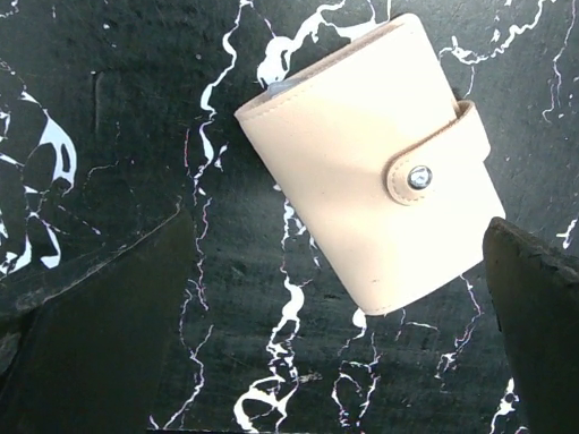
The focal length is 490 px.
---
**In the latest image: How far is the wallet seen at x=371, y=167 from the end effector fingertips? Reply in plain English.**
The gap between the jaw tips and the wallet seen at x=371, y=167 is about 4.0 cm.

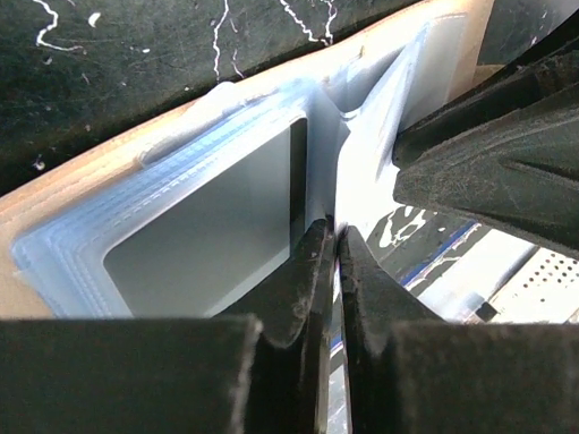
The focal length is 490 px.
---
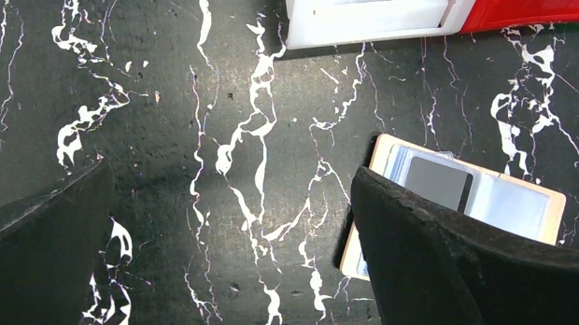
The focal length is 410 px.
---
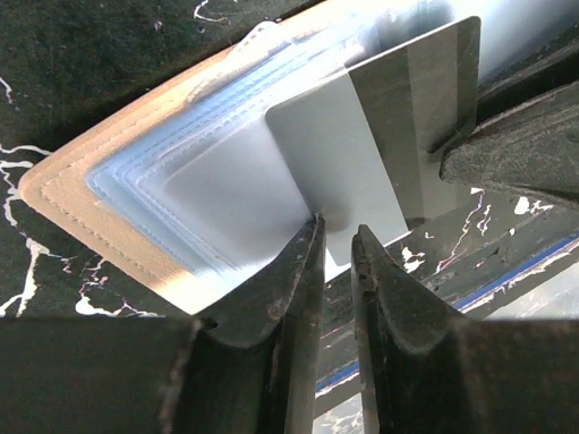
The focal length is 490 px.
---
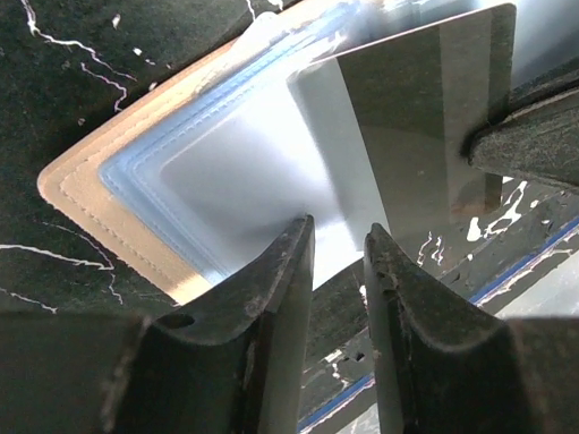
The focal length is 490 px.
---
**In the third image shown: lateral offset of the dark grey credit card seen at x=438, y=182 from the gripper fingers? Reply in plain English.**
The left/right displacement of the dark grey credit card seen at x=438, y=182 relative to the tool tip is 14.7 cm right.

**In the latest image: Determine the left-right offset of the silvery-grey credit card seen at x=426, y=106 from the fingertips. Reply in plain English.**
The lateral shift required before the jaws line up with the silvery-grey credit card seen at x=426, y=106 is 2.5 cm right.

